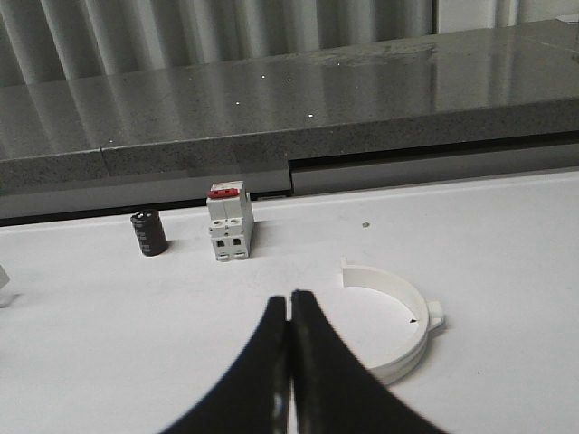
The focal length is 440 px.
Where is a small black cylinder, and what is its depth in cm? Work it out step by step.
Position in the image: (146, 221)
Edges: (142, 211), (157, 254)
Apparent size = √((157 - 142)² + (254 - 211)²) = 46 px
Physical size ≈ 5.1 cm
Distance from the camera = focal length × physical size / apparent size = 440 × 5.1 / 46 = 48.8 cm
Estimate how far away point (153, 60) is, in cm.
105.9
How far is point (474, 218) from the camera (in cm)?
49.7
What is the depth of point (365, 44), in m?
1.017
